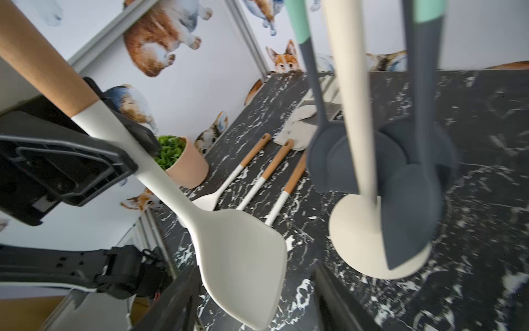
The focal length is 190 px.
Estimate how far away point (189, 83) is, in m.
0.671
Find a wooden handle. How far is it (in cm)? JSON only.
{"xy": [261, 143], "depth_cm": 55.9}
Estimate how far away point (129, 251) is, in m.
0.419
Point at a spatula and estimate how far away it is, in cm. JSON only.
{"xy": [239, 247], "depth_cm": 17.8}
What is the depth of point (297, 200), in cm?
41.4
